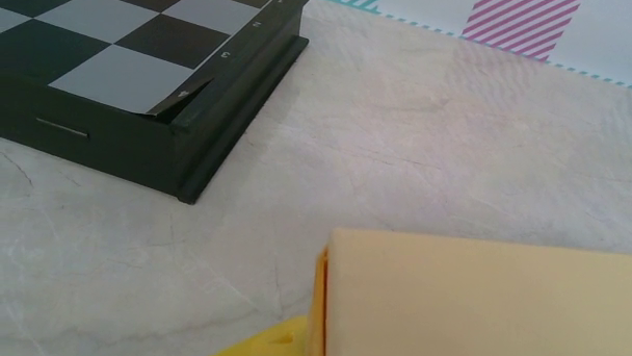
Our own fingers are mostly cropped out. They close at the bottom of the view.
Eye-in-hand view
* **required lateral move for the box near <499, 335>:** Right.
